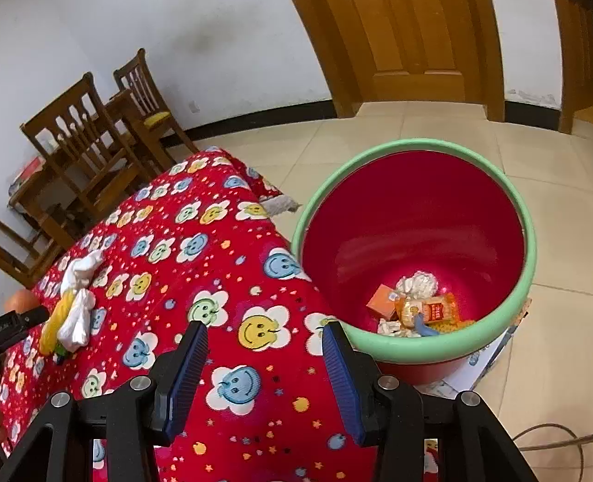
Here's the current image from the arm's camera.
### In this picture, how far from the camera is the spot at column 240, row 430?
139 mm

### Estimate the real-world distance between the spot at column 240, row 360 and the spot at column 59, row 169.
1240 mm

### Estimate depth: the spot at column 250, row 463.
122 mm

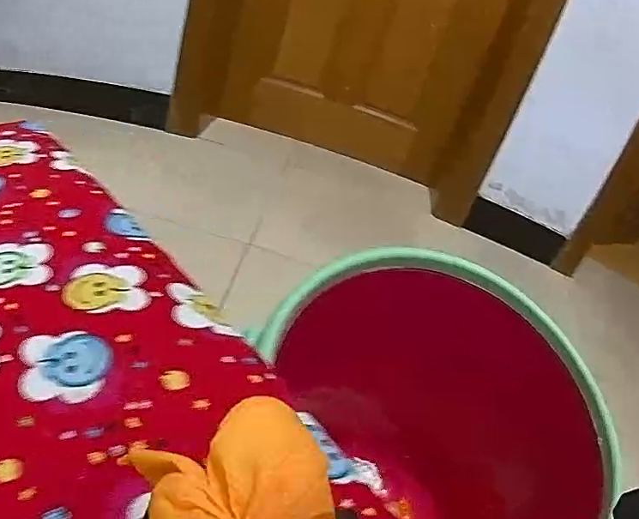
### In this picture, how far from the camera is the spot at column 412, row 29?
1550 mm

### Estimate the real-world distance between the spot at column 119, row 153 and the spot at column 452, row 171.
1003 mm

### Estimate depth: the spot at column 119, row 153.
1469 mm

